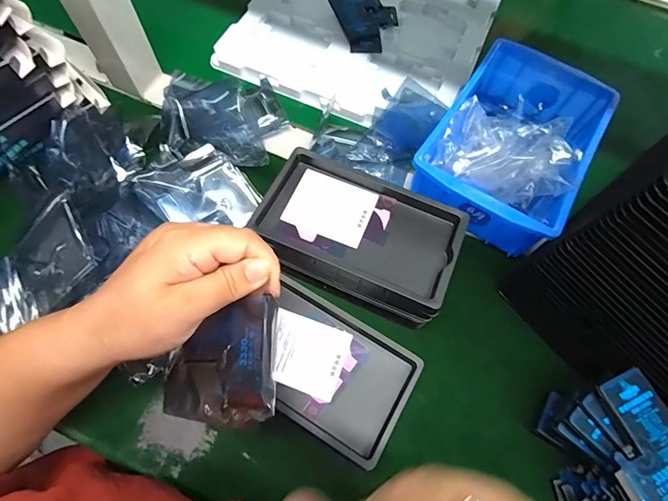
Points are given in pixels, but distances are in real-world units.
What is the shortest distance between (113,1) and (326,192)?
249 millimetres

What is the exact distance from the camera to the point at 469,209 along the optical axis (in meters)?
0.34

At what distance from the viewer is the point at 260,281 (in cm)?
22.2

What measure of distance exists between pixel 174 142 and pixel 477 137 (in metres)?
0.30

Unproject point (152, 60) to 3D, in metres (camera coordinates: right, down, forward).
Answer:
(-0.191, -0.200, 0.406)

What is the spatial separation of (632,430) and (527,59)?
351 millimetres

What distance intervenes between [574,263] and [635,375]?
88mm

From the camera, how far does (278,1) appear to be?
0.49m

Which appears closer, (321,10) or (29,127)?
(29,127)

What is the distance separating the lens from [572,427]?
0.890 ft

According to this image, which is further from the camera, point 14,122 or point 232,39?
point 232,39

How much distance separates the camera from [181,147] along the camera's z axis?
38.3cm

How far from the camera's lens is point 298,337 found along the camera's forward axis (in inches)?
12.62

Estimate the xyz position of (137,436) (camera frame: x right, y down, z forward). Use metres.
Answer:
(-0.149, 0.140, 0.290)

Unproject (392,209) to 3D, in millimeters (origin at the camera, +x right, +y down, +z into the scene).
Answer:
(49, -35, 325)

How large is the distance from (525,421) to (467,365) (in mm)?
59

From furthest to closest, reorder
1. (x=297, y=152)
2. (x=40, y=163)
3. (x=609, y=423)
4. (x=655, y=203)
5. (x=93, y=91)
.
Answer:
(x=93, y=91) > (x=40, y=163) > (x=297, y=152) > (x=609, y=423) > (x=655, y=203)

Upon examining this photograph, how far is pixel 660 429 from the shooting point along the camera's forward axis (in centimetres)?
25.3

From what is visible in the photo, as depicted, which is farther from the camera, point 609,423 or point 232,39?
point 232,39

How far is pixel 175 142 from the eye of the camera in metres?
0.39

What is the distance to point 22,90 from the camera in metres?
0.33

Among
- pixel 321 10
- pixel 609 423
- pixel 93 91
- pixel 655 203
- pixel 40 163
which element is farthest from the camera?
pixel 321 10

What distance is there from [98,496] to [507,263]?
0.35 metres
